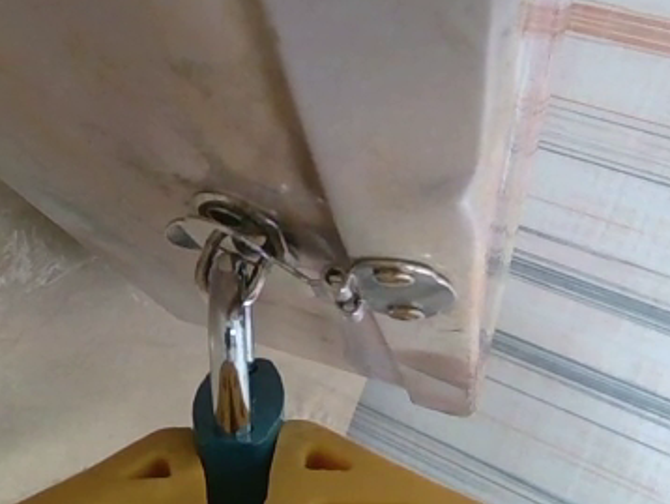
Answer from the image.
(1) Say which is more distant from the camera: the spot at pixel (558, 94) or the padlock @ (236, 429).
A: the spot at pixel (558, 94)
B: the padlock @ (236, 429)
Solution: A
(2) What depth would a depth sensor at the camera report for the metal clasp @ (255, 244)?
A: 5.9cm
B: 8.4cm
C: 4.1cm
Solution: B
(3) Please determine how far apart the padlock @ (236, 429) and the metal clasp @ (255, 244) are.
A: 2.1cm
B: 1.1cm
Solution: A
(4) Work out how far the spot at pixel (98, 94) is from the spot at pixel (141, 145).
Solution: 0.9cm
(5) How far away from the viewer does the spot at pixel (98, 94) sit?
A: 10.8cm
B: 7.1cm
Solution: B
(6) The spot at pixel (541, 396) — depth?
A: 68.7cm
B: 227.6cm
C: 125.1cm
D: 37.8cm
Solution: A
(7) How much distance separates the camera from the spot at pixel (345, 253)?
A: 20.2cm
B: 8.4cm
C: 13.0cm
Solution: B
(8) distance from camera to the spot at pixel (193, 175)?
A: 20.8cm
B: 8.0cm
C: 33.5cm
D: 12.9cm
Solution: B
